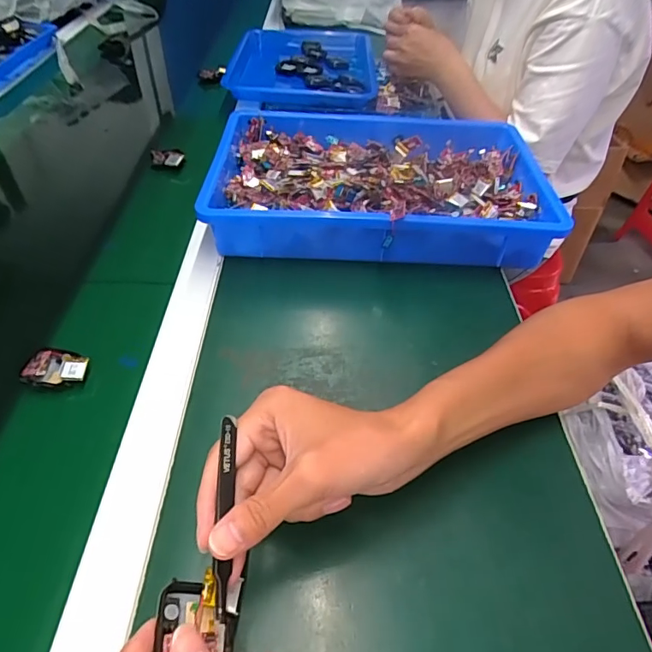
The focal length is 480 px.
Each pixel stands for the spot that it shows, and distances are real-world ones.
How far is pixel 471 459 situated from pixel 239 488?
0.168 m

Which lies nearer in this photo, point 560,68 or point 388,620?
point 388,620

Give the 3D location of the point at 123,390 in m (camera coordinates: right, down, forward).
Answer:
(-0.172, 0.055, 0.410)

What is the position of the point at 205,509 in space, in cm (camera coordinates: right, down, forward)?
(-6.7, 10.2, 26.8)

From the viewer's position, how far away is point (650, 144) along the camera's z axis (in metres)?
1.619

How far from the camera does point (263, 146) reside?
59.8cm

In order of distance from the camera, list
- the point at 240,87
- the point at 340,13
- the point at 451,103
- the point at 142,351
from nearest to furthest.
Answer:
the point at 142,351, the point at 240,87, the point at 451,103, the point at 340,13

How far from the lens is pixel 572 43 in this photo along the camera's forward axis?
632 millimetres

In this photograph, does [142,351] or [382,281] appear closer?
[142,351]

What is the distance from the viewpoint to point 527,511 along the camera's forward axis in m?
0.335

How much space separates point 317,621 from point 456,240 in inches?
13.83

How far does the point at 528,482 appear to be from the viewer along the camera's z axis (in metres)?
0.348

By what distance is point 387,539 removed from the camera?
316 millimetres

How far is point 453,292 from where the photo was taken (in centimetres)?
49.8

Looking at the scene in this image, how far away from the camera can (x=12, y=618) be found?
12.73 inches

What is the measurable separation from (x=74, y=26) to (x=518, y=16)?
924 millimetres

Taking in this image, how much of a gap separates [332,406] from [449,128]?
0.464m

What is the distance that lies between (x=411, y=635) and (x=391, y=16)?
89.3 cm

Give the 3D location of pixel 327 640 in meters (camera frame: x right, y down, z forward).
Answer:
(0.001, 0.180, 0.276)

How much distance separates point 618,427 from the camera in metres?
0.692

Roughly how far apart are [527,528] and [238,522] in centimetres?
19.8

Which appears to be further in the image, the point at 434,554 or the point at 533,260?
the point at 533,260

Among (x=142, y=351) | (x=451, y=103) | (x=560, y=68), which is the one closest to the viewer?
(x=142, y=351)
